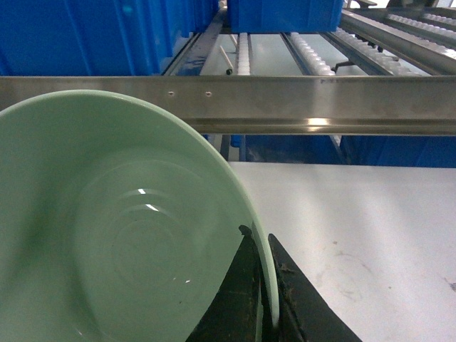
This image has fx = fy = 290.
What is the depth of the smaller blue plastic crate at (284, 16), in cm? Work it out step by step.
True span ≈ 32.4 cm
Opposite edges: (229, 16), (340, 16)
Apparent span = 340 - 229 = 111 px
Depth = focal length * true span / apparent span = 290 * 32.4 / 111 = 84.6 cm
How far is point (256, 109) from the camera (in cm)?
45.3
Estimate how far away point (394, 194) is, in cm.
50.2
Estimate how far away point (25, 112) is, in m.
0.077
